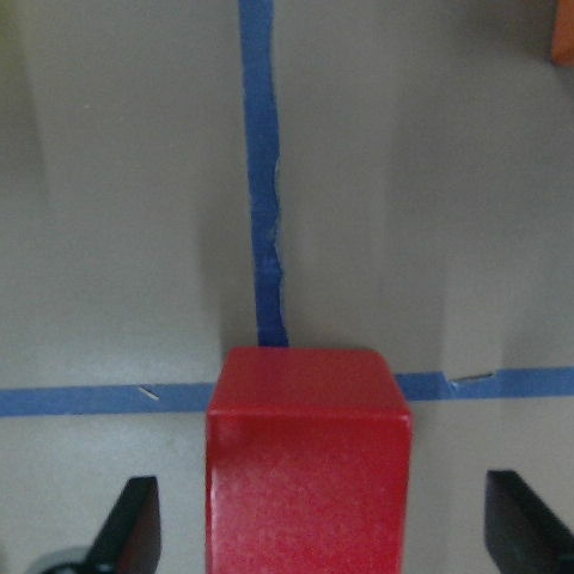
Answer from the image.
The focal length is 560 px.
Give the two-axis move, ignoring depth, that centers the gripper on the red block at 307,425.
Left by 0.5 cm, up by 2.9 cm.

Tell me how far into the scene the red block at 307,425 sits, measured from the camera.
13.0 cm.

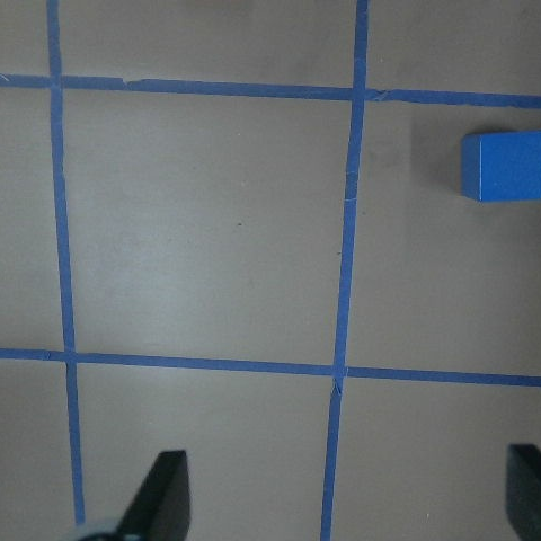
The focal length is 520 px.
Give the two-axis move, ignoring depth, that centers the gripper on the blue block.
Right by 12.8 cm, up by 11.3 cm.

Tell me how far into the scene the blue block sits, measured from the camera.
37.8 cm.

